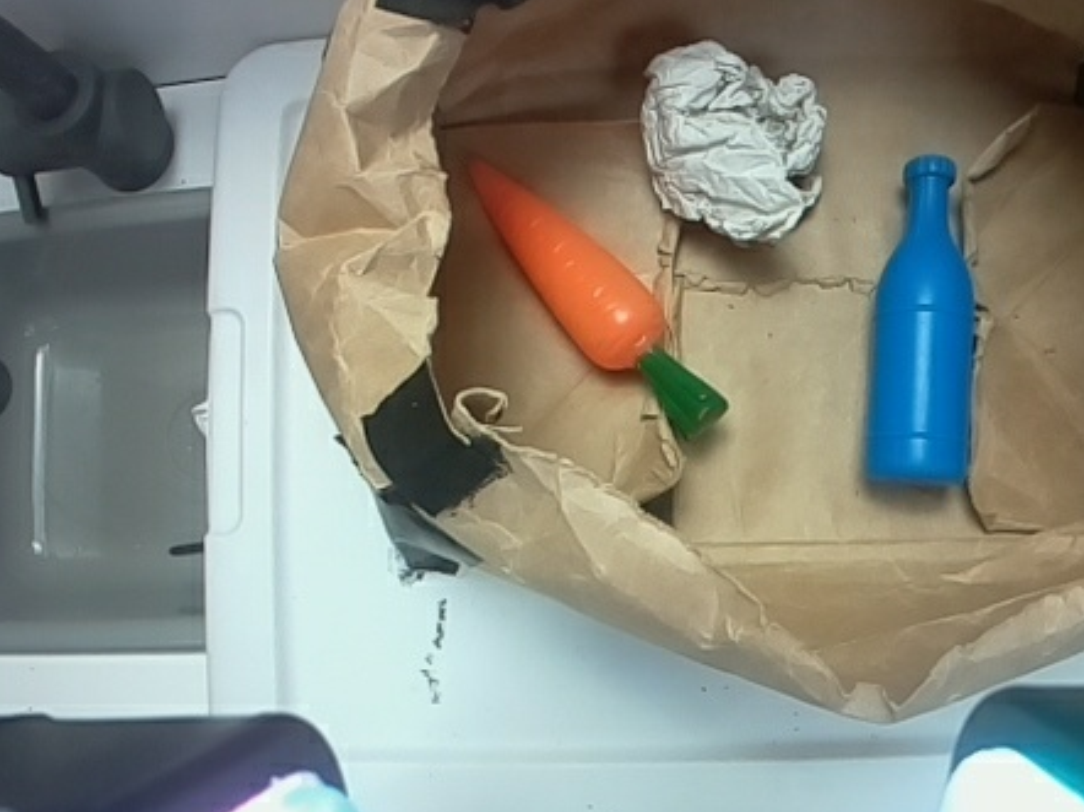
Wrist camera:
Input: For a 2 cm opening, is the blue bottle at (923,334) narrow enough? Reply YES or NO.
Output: NO.
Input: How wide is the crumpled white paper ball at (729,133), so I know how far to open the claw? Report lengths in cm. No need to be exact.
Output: Around 6 cm across.
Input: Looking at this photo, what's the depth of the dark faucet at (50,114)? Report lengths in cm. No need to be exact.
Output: It's 28 cm away.
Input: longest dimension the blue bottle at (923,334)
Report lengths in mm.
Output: I'd guess 109 mm.
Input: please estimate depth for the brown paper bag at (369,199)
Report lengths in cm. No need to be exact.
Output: Approximately 19 cm.
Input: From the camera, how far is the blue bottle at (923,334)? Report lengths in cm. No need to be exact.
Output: I'd estimate 25 cm.
